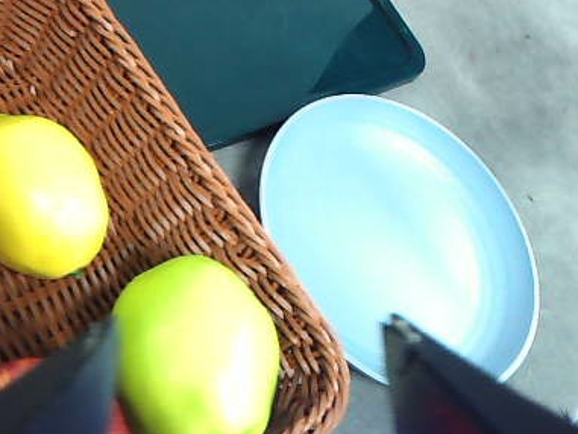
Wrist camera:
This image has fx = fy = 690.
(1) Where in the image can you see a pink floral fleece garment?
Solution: not in this picture
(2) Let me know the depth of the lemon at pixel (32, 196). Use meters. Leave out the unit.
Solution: 0.281
